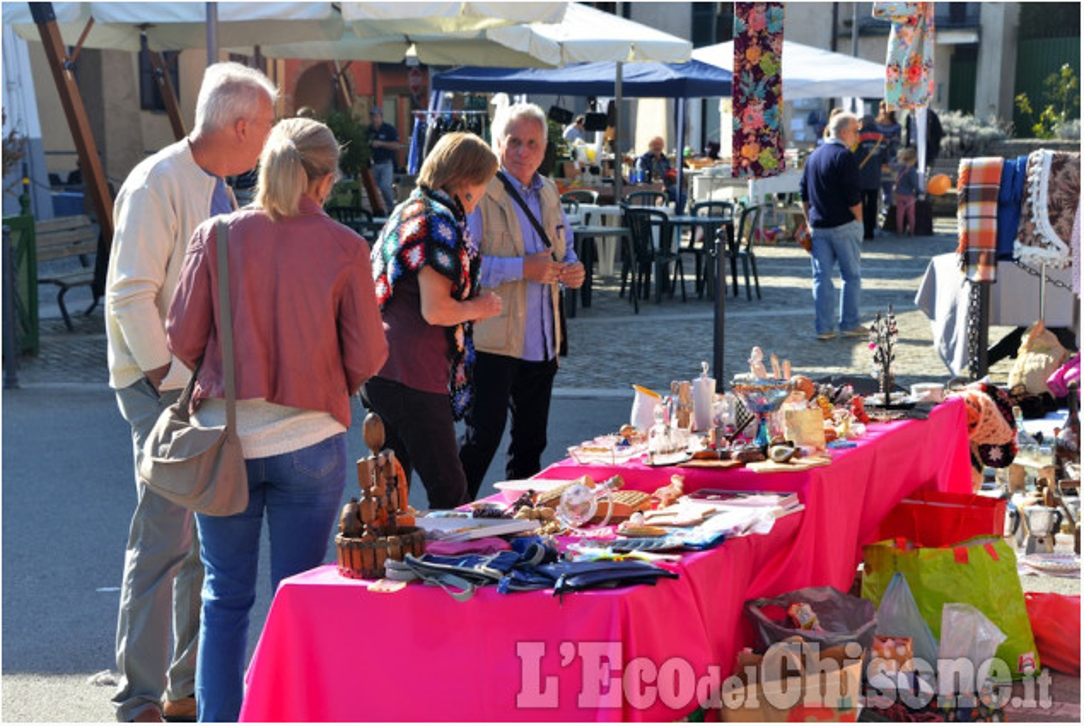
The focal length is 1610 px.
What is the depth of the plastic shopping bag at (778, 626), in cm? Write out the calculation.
Opposite edges: (747, 617), (875, 617)
True span: about 35.8 cm
Span in the image = 875 - 747 = 128 px
Depth = focal length * true span / span in the image = 1610 * 35.8 / 128 = 450.3 cm
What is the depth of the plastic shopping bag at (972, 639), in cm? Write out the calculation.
Opposite edges: (940, 637), (1006, 637)
True span: about 20.4 cm
Span in the image = 1006 - 940 = 66 px
Depth = focal length * true span / span in the image = 1610 * 20.4 / 66 = 497.6 cm
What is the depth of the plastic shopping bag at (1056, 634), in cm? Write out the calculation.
Opposite edges: (1052, 592), (1053, 670)
True span: about 25.9 cm
Span in the image = sqrt((1053 - 1052)^2 + (670 - 592)^2) = 78 px
Depth = focal length * true span / span in the image = 1610 * 25.9 / 78 = 534.6 cm
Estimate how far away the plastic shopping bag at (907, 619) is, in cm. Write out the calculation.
Opposite edges: (889, 582), (934, 668)
True span: about 30.3 cm
Span in the image = sqrt((934 - 889)^2 + (668 - 582)^2) = 97 px
Depth = focal length * true span / span in the image = 1610 * 30.3 / 97 = 502.9 cm
